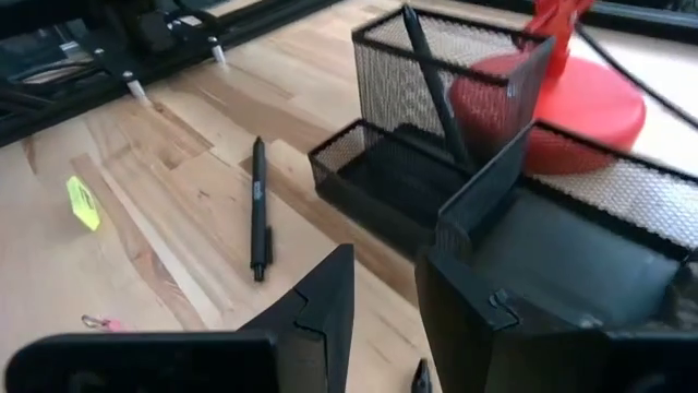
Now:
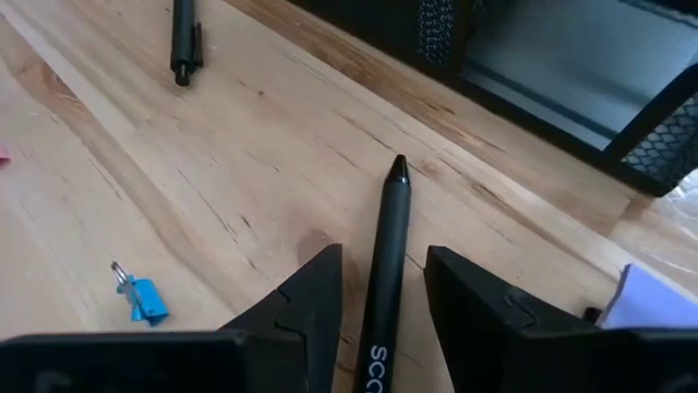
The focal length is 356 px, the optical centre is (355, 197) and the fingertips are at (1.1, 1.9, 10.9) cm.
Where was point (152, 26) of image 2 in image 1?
[233, 224]
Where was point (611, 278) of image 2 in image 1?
out of view
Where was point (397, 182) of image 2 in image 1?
[420, 384]
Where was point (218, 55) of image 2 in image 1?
[284, 253]
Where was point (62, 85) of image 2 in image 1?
[166, 272]
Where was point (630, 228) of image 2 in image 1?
out of view
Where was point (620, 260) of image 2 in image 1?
out of view
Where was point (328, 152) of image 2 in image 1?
[368, 348]
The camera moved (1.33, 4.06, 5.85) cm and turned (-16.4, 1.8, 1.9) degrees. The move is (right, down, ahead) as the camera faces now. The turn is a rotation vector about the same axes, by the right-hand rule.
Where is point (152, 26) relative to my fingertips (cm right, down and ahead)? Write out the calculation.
Match in image 1: (233, 224)
Lens distortion: small
Corrected for the turn = (233, 224) rotated by (16.4, -1.8, -1.9) degrees = (217, 125)
Shift in y = 125 - 26 = 99 px
Pixels from centre = 125 - 197 = -72 px
Depth = (focal length * move down - pixels from centre * move ahead) / shift = (356 * 4.06 - (-72) * 5.85) / 99 = (1445.36 - (-421.2)) / 99 = 1866.56 / 99 = 18.9 cm
Right of the camera ≈ -10.9 cm
Down from the camera ≈ -9.2 cm
From the fingertips = (right, down, depth) - fingertips = (-10.9, -9.2, 18.9) - (1.1, 1.9, 10.9) = (-12.0, -11.1, 8.0) cm
If I closed now, would that point be between the fingertips? no
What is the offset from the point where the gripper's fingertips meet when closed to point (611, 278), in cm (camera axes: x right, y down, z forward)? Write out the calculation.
Match in image 1: out of view, so can't triangulate
Depth by eye ≈ 10.5 cm
Right of the camera = (x - centre x) * depth / focal length = (611 - 355) * 10.5 / 356 = 7.6 cm
Down from the camera = (y - centre y) * depth / focal length = (278 - 197) * 10.5 / 356 = 2.4 cm
From the fingertips = (right, down, depth) - fingertips = (7.6, 2.4, 10.5) - (1.1, 1.9, 10.9) = (6.5, 0.5, -0.4) cm
If I closed now, would that point be between the fingertips? no
